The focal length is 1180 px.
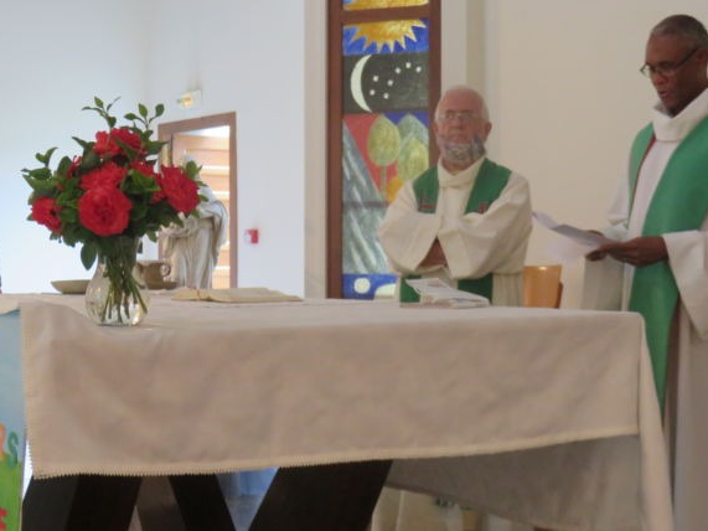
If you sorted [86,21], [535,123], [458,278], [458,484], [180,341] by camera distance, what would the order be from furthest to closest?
[86,21]
[535,123]
[458,278]
[458,484]
[180,341]

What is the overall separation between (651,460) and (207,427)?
96 centimetres

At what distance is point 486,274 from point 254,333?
192cm

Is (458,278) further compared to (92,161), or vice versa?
(458,278)

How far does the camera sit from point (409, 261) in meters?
3.85

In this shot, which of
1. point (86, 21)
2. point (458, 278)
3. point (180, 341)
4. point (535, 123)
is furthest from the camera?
point (86, 21)

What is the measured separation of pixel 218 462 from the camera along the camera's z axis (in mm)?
2087

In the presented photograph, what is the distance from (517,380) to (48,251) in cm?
911

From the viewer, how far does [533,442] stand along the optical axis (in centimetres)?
240

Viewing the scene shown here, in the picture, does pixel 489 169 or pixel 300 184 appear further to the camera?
pixel 300 184

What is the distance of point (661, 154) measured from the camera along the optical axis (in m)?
3.69

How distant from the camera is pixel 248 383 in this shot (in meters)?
2.11

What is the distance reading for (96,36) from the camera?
11255mm

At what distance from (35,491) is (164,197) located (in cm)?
71

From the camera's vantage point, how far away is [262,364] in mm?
2124

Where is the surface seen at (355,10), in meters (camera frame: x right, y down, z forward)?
(0.01, -1.45, 6.71)

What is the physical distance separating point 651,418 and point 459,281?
4.96 ft

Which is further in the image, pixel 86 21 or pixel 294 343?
pixel 86 21

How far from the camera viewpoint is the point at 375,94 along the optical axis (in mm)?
6698

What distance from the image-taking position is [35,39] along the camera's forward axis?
10.9 m

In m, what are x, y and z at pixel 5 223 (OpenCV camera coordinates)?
(-3.15, -0.38, 10.69)

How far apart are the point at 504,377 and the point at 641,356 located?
13.7 inches

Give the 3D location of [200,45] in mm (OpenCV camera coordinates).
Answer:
(-1415, -2026, 10847)
